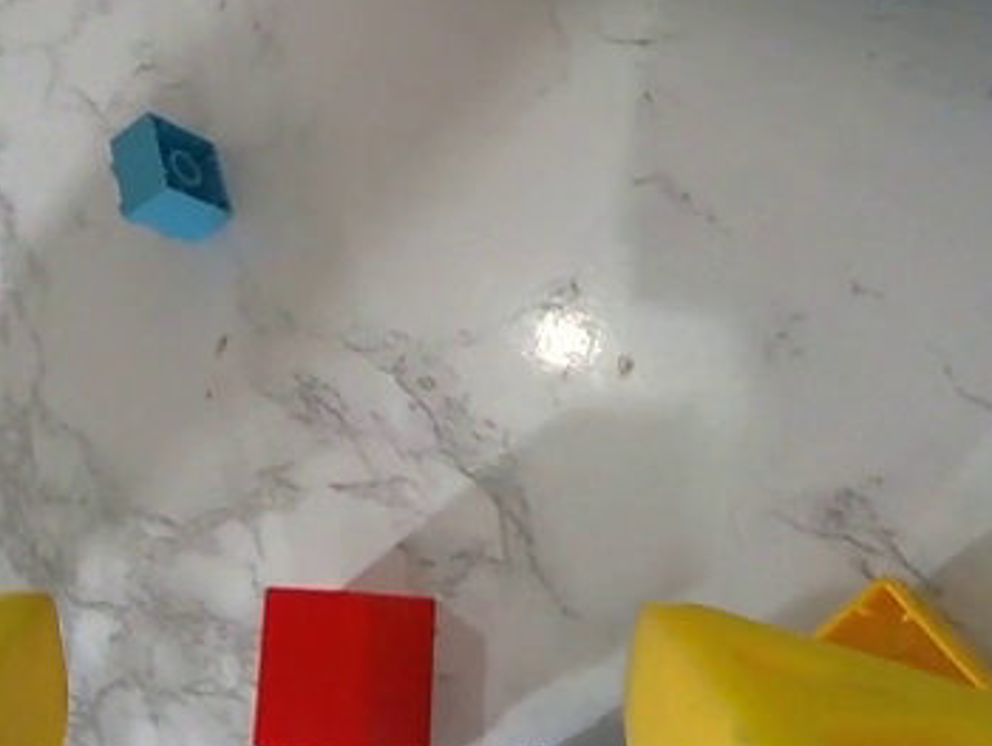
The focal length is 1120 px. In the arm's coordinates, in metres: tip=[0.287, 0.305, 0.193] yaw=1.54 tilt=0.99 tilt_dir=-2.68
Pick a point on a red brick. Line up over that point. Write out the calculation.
Red brick: pixel (344, 679)
Spot straight below the gripper: (855, 679)
Gap right in the image ≈ -0.106 m
Gap up in the image ≈ 0.000 m
Image right, in the arm's axes = (cos(yaw), sin(yaw)) = (cos(1.54), sin(1.54)) = (0.031, 1.000)
Image up, in the arm's axes = (-sin(yaw), cos(yaw)) = (-1.000, 0.031)
Move = gap right · image right + gap up · image up = -0.106 · (0.031, 1.000) + 0.000 · (-1.000, 0.031) = (-0.003, -0.106) m
Target = tip + move = (0.287, 0.305) + (-0.003, -0.106) = (0.284, 0.199) m
Distance to move = √((-0.003)² + (-0.106)²) = 0.106 m
Already lined up (within 0.02 m)? 0.106 ≥ 0.02, so no
